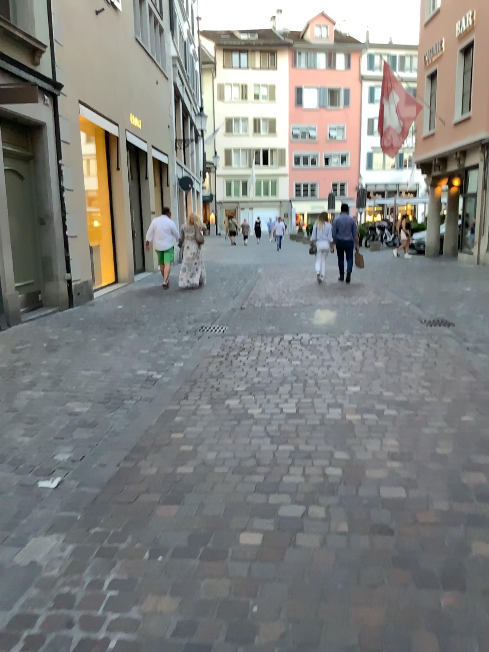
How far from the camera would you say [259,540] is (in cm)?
224

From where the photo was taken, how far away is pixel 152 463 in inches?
121

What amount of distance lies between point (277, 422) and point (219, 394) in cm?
75

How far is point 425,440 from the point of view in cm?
321

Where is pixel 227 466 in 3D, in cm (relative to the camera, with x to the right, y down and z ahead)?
(-9, 81, 298)

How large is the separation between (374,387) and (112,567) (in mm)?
2617

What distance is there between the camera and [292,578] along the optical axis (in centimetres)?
199

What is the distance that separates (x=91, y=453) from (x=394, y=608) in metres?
2.00

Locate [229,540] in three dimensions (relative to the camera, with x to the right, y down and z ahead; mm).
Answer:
(-59, 918, 2254)

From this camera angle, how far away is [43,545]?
7.51 ft

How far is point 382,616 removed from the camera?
5.86 ft

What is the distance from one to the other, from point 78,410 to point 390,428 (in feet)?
7.15

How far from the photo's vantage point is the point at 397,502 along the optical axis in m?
2.53

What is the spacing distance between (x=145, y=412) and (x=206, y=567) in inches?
76.6

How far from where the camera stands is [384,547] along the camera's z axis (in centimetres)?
217

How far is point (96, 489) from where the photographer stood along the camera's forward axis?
2785mm

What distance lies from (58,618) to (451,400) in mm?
2979

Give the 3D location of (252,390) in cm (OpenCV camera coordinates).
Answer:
(7, 56, 427)
